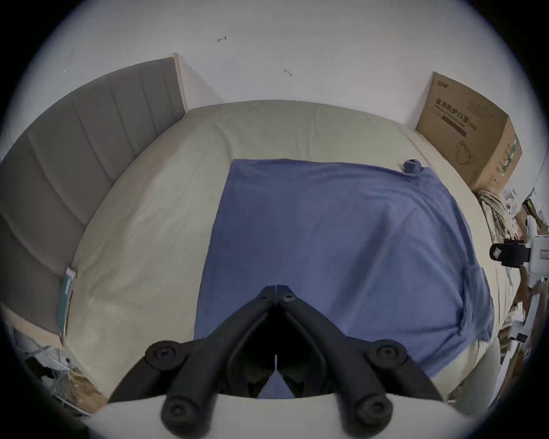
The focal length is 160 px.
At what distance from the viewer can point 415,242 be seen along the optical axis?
0.739ft

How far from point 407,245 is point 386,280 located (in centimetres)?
9.0

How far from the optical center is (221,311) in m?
0.168

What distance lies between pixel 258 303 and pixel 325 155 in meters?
0.377

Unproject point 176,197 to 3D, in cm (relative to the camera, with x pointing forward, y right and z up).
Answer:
(28.1, -19.2, 4.5)

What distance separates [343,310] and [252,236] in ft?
0.524

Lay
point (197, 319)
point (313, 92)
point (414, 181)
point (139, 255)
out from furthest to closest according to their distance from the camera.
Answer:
point (313, 92)
point (414, 181)
point (139, 255)
point (197, 319)

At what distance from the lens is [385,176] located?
0.332m

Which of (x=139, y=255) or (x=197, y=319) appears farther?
(x=139, y=255)

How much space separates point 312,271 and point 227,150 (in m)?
0.346

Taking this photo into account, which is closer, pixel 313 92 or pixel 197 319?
pixel 197 319

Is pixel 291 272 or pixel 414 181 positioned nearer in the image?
pixel 291 272

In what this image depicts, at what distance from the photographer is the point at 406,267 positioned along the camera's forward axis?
0.198 metres

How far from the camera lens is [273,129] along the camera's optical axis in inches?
17.95

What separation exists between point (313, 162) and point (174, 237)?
315 mm

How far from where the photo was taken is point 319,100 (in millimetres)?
714

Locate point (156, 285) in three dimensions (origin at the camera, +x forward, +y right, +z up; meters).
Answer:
(0.180, -0.168, -0.093)

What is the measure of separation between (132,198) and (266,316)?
1.329 feet

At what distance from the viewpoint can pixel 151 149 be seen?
0.436 meters

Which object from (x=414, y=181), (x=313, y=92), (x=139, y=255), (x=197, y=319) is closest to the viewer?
(x=197, y=319)

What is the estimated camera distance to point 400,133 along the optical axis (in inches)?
22.79

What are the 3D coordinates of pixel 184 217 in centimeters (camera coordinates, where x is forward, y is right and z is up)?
(25.3, -15.5, 0.5)

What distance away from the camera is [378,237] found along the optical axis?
233 mm
